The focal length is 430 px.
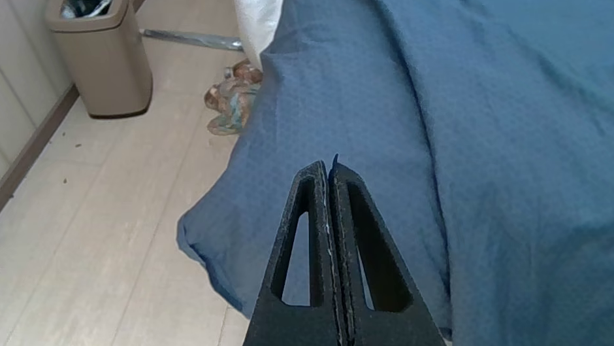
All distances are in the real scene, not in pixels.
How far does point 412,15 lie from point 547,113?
0.150 meters

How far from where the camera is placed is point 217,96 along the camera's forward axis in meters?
1.294

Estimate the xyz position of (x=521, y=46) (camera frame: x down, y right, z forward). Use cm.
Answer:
(-11.7, 19.8, 40.5)

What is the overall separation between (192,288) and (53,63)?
79.3 cm

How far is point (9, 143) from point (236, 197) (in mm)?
1001

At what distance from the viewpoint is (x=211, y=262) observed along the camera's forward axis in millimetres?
454

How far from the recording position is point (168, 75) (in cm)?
141.1

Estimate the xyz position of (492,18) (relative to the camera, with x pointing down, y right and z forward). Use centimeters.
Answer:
(-15.1, 18.1, 42.8)

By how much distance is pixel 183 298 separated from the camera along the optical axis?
0.902 metres

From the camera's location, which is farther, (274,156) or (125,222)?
(125,222)

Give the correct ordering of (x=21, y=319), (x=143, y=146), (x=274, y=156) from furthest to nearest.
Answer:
(x=143, y=146) > (x=21, y=319) > (x=274, y=156)

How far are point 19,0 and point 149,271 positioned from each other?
751 millimetres

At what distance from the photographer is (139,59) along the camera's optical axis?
1200 mm

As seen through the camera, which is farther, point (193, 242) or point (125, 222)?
point (125, 222)

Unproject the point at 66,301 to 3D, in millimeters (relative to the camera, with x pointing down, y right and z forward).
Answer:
(279, -526, 887)

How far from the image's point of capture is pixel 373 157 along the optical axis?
332 millimetres

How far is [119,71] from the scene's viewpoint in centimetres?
114.6

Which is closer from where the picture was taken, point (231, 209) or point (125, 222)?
point (231, 209)

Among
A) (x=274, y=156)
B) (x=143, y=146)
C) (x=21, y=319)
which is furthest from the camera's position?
(x=143, y=146)

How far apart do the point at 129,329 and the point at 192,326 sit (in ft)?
0.427

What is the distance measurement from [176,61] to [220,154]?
1.561 feet

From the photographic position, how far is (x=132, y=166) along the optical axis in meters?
1.147

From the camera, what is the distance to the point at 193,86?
1.374 metres
